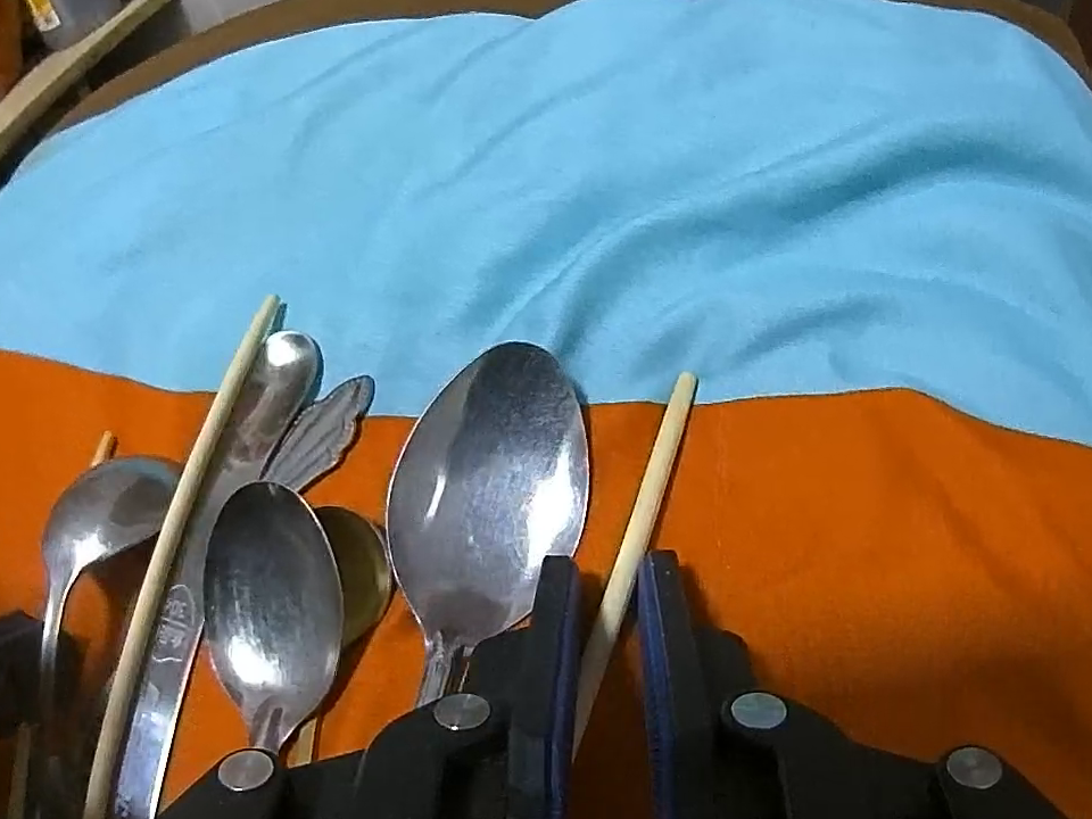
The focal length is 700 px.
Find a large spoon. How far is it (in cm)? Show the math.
Pixel: (489, 482)
Edge pixels: (388, 538), (587, 500)
Span in the image = √((587 − 388)² + (538 − 500)²) = 203 px
Physical span ≈ 3.8 cm
Distance = focal length × physical span / span in the image = 700 × 3.8 / 203 = 13.1 cm
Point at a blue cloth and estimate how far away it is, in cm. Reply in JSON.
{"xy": [767, 190], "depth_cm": 15.6}
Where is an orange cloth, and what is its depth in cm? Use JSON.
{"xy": [932, 575], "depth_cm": 11.2}
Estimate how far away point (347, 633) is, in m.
0.117
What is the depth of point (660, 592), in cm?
10.6
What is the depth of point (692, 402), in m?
0.140
